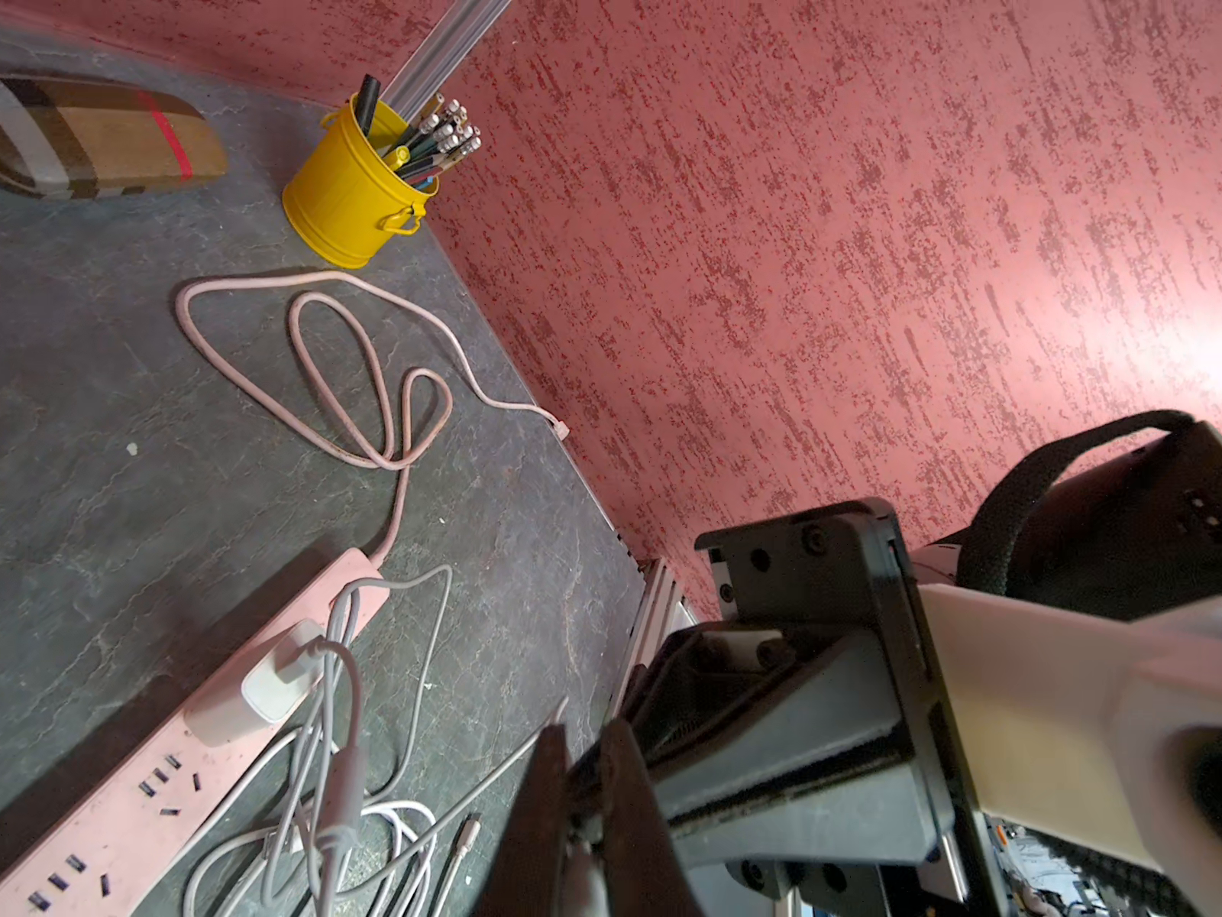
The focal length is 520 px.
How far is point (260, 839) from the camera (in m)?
0.282
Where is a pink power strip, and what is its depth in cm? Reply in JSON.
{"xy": [94, 867], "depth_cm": 21.3}
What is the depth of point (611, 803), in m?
0.075
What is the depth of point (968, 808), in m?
0.119
